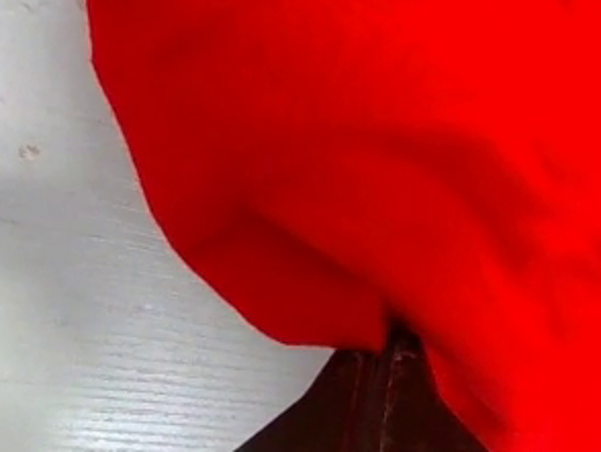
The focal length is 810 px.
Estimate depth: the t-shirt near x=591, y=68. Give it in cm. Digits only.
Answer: 11.8
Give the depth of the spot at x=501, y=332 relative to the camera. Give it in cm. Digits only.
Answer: 14.4
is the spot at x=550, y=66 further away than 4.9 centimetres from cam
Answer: yes
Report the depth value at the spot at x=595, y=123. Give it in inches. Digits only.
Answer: 4.9
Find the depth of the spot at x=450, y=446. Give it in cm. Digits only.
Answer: 8.8
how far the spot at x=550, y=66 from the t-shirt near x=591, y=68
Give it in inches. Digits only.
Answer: 0.3
